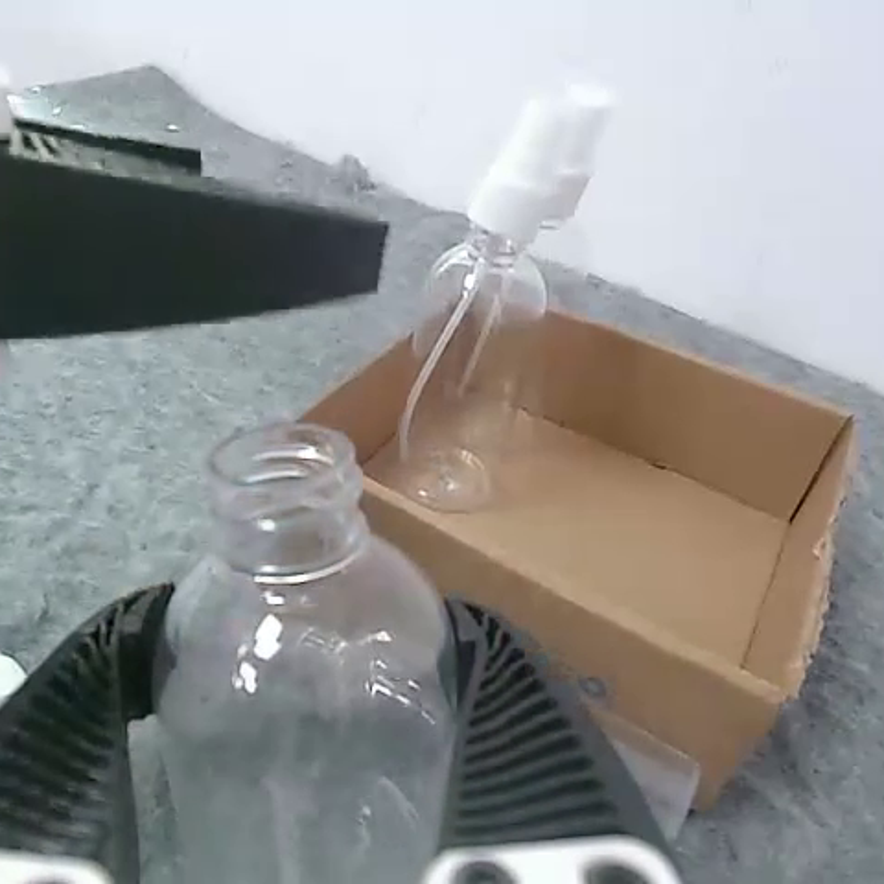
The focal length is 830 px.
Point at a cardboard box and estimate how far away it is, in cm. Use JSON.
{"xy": [660, 547], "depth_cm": 31.3}
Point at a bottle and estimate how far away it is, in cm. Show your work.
Position in the image: (304, 671)
Edge pixels: (161, 653), (450, 653)
Apparent span = 450 - 161 = 289 px
Actual span ≈ 3.9 cm
Depth = focal length × actual span / apparent span = 830 × 3.9 / 289 = 11.2 cm
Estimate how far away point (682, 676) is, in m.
0.208
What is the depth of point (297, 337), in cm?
41.0
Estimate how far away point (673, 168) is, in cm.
44.8
